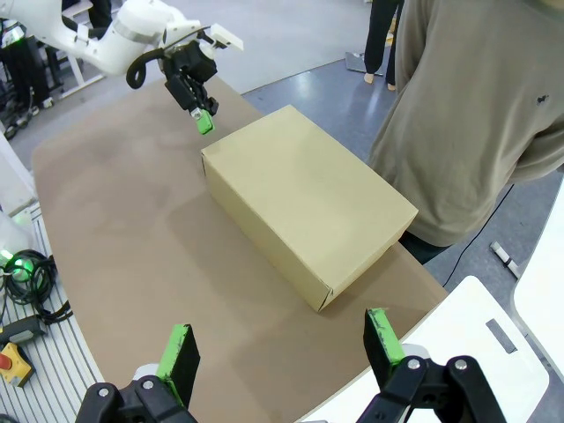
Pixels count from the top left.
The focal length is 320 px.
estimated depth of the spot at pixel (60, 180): 65 cm
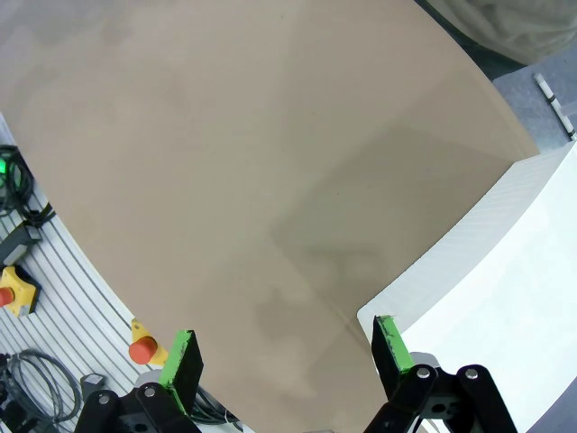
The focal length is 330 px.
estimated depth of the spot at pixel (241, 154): 39 cm
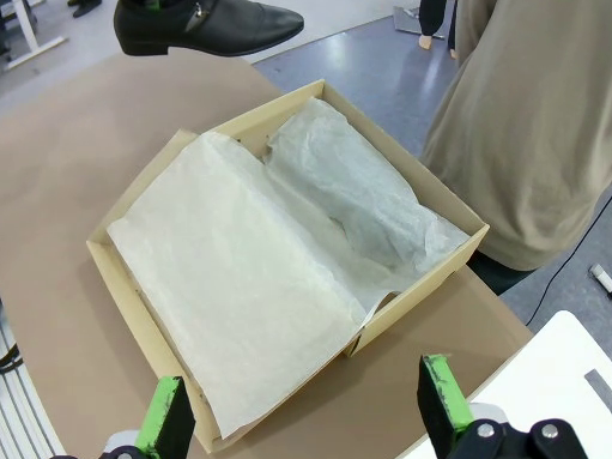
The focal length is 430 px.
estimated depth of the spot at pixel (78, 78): 81 cm
